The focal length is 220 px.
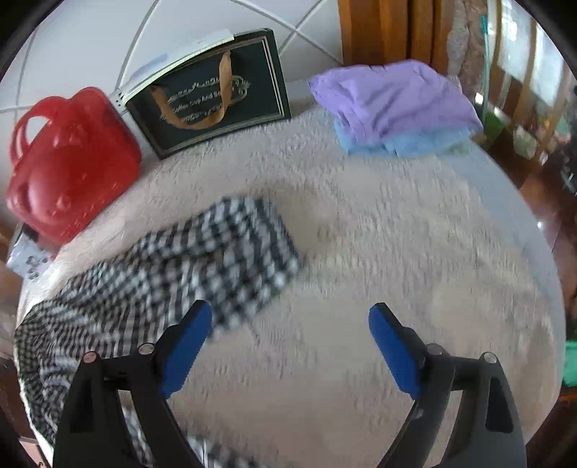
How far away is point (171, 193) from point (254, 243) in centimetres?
18.6

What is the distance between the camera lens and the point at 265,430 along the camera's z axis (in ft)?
0.462

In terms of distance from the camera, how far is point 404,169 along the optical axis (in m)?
0.247

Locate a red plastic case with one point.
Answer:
(69, 165)

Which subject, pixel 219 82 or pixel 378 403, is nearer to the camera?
pixel 378 403

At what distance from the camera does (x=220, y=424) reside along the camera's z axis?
146 millimetres

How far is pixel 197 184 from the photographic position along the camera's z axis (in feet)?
0.998

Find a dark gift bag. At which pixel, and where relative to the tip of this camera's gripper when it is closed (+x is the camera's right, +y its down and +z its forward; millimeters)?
(213, 93), offset (-119, -276, 153)

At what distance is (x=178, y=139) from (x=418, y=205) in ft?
1.314

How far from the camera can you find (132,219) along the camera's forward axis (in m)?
0.307

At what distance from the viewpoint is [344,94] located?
0.231 metres

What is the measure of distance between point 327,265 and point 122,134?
40.4cm

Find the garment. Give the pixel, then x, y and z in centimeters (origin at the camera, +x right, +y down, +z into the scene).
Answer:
(202, 266), at (-9.0, 2.5, 22.4)

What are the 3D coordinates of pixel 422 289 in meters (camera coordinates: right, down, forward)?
(0.126, 0.043, 0.176)

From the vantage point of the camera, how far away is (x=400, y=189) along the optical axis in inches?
9.15

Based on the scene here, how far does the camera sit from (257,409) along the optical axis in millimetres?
153

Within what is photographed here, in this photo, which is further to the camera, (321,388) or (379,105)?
(379,105)

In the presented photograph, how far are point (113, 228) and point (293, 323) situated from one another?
35.9cm

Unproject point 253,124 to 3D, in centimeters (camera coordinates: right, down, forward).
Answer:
(-6.0, -21.1, 35.1)

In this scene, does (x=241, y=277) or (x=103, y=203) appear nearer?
(x=241, y=277)
